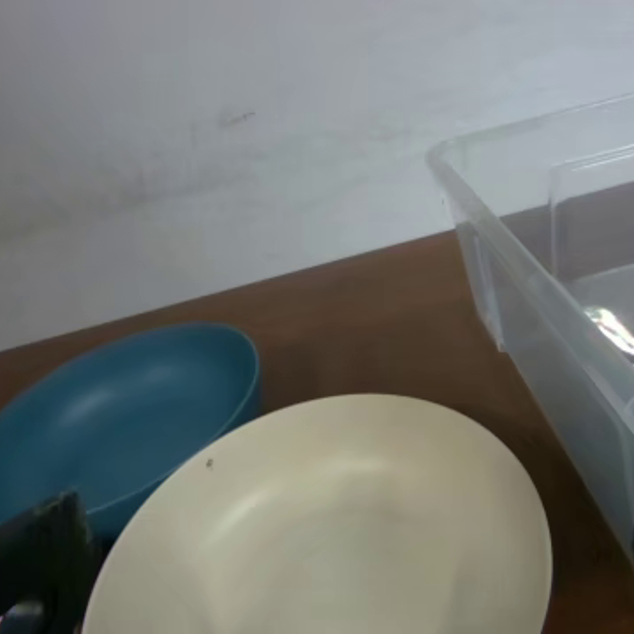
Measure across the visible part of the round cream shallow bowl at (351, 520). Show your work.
Actual span ≈ 19.5 cm
Edge pixels: (136, 514), (543, 514)
Span in the image = 543 - 136 = 407 px
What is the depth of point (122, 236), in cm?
57.7
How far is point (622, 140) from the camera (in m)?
0.430
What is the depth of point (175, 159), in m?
0.550
